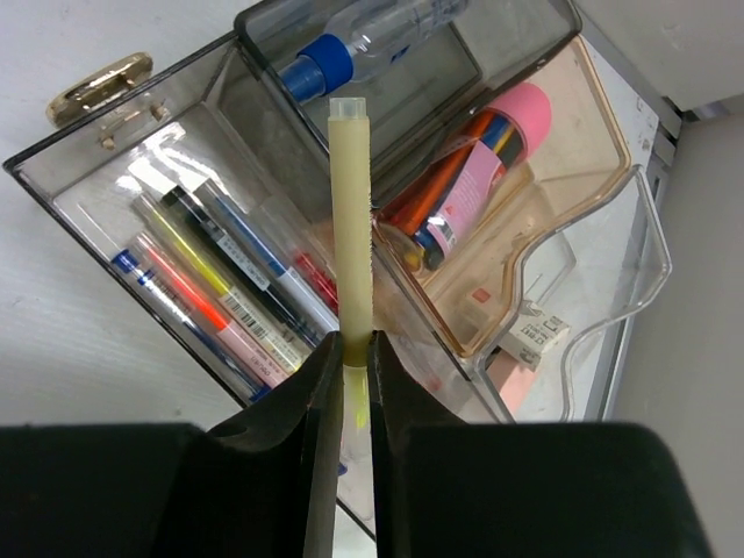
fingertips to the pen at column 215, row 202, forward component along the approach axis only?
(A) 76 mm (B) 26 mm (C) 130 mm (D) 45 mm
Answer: A
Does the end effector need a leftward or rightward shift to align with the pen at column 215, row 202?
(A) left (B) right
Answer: A
